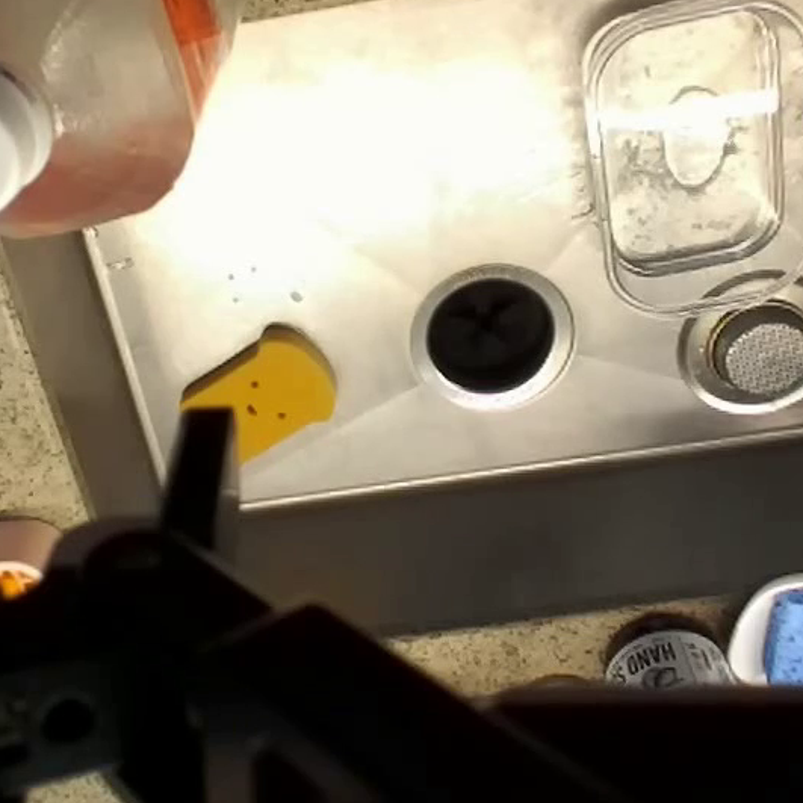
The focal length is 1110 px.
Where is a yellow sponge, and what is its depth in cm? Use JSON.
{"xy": [272, 383], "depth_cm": 76.4}
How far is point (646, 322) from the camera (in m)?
0.762
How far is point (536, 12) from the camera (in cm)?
66.7
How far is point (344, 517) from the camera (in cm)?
81.3
